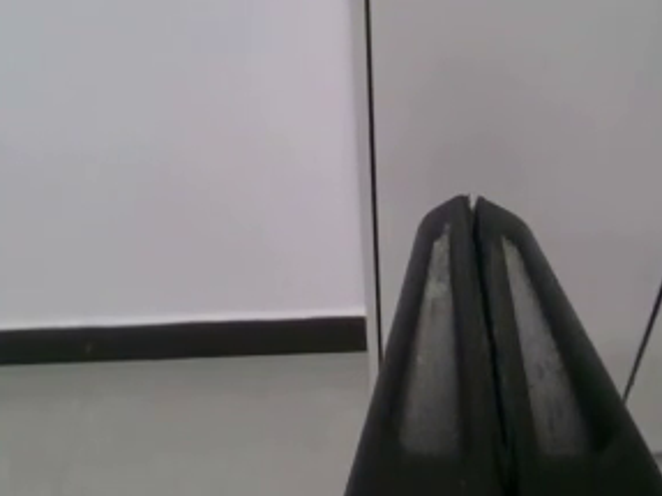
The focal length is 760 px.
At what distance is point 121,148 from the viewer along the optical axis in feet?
2.500

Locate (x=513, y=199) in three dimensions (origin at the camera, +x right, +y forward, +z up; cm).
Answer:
(11.8, 47.8, 3.1)

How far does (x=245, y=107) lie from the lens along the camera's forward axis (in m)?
0.724

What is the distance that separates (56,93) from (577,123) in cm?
49.0

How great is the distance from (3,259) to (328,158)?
0.383 metres

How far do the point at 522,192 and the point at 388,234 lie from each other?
9.0 centimetres

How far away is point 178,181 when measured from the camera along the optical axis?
78.8 cm

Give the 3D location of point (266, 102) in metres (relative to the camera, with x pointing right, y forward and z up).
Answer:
(-0.058, 0.721, 0.136)

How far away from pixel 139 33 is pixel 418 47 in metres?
0.358

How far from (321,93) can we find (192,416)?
42.3 cm

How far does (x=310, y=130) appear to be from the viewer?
2.430 feet

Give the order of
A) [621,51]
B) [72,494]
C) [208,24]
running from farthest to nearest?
[72,494]
[208,24]
[621,51]

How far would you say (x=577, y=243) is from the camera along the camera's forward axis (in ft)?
1.669

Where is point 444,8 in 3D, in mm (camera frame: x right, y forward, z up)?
(58, 383, 122)

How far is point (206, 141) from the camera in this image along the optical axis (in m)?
0.752

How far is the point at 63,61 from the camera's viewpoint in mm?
698

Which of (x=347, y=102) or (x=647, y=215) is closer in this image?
(x=647, y=215)

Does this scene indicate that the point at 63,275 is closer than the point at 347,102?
No

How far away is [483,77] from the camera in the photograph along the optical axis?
1.356ft

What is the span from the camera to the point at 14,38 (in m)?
0.684

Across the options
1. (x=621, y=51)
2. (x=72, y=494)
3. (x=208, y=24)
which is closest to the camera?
(x=621, y=51)

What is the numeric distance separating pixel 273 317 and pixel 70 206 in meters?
0.261
